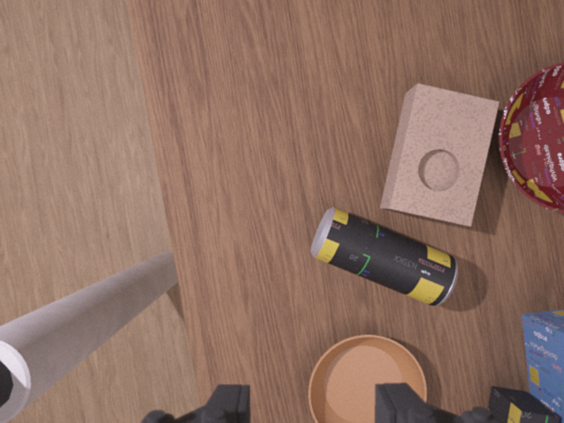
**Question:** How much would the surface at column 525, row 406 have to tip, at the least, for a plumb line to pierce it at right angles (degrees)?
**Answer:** 90°

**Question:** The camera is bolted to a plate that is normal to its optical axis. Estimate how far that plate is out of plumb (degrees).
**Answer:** 88°

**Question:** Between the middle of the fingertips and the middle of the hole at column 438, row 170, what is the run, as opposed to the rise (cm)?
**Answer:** 17.3 centimetres

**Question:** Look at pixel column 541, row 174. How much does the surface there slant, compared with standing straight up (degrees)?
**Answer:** 90°

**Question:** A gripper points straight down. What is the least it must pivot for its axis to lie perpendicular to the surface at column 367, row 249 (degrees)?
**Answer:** 2°

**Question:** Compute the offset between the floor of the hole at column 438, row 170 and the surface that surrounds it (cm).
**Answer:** 0.9 centimetres

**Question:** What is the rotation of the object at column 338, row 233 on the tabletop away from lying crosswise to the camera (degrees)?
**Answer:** 22°

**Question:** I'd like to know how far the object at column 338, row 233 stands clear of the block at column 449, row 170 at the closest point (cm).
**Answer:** 1.8 centimetres

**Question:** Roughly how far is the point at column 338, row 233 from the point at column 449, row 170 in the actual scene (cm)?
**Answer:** 12.7 centimetres

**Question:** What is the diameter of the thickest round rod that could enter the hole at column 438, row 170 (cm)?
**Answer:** 4.0 centimetres

